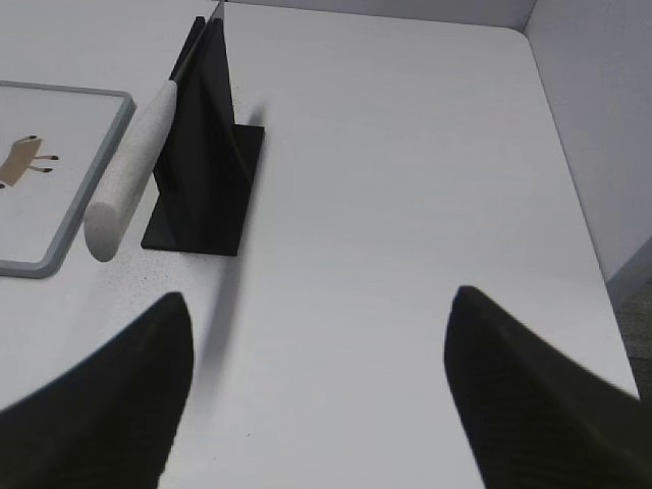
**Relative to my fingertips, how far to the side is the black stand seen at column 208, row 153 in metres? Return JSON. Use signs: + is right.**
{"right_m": -0.087}

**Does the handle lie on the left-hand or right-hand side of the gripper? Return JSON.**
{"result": "left"}

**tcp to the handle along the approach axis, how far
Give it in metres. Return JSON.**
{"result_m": 0.160}

